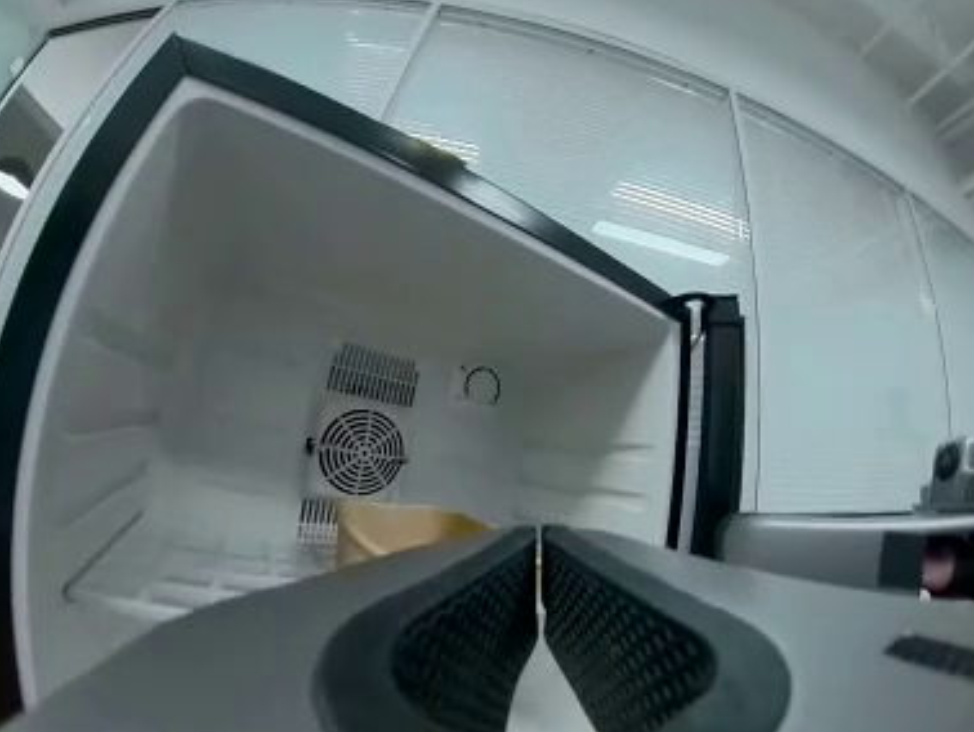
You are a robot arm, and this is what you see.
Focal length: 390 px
Operator: Does a 2 inches opening suffice to grasp the fan grille across its width?
A. No B. Yes
Robot: A.
